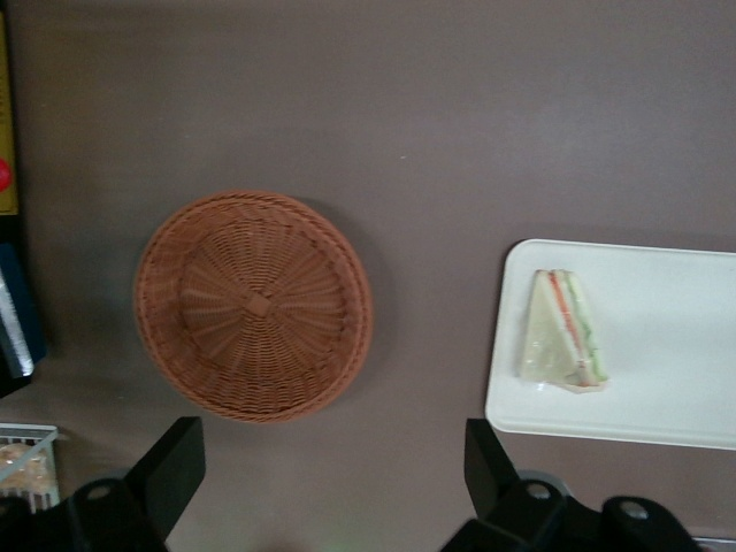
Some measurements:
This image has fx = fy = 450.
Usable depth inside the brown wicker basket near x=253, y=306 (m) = 0.045
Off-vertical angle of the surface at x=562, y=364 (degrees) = 82
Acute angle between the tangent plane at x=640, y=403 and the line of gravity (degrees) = 89
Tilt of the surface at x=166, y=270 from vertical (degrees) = 34
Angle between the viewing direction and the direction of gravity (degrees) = 13
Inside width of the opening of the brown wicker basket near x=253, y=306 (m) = 0.272
